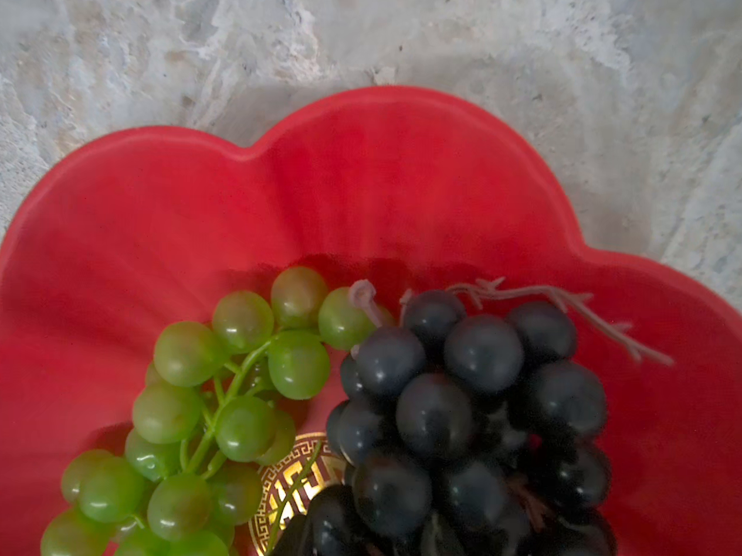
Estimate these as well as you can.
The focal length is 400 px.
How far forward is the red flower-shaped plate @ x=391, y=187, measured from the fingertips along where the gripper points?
Approx. 5.2 centimeters.
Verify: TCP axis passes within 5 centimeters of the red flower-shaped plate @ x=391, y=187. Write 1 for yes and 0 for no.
0
